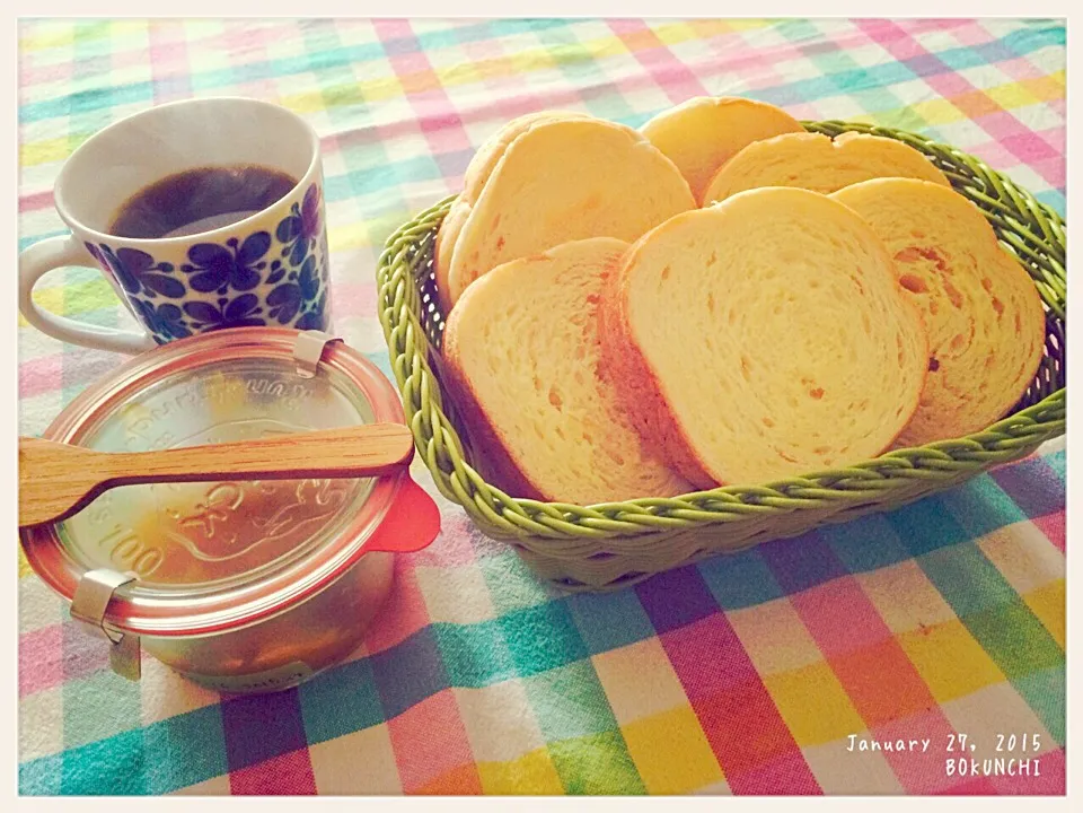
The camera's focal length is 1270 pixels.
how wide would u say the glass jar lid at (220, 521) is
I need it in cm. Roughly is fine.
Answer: 11
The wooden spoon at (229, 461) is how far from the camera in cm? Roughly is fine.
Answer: 36
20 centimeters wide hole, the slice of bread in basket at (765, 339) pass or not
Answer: Yes.
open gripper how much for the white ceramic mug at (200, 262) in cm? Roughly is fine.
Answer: 10
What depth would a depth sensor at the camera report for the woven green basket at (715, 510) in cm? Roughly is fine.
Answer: 36
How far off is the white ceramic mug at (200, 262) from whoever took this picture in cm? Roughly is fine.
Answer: 39
